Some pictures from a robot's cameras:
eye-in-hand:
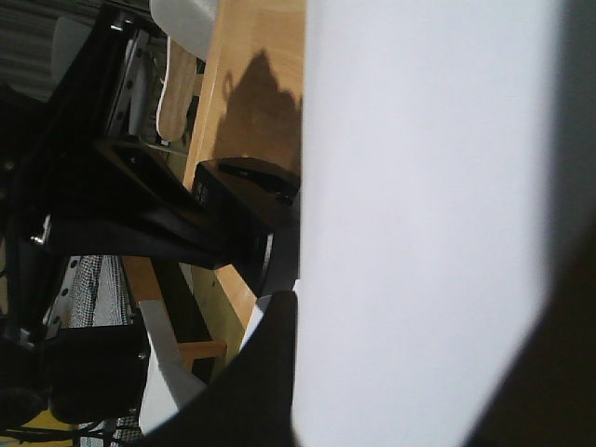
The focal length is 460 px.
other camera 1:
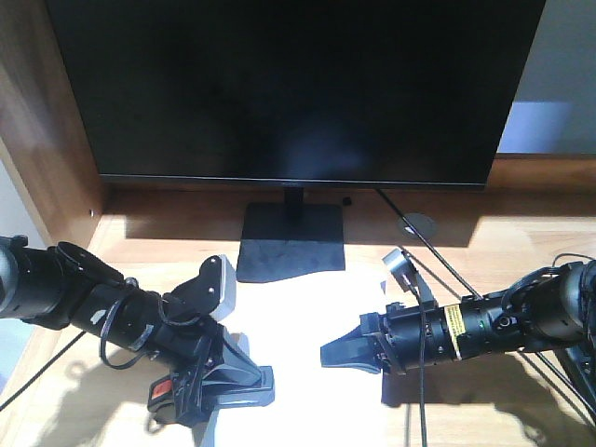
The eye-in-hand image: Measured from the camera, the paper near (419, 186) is 8.3 cm away.
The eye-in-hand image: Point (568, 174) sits 7.2 cm from the camera.
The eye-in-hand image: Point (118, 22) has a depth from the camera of 19.5 cm.
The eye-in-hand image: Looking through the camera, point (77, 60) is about 19.9 cm away.
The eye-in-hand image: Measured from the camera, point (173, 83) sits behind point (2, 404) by 50.6 cm.
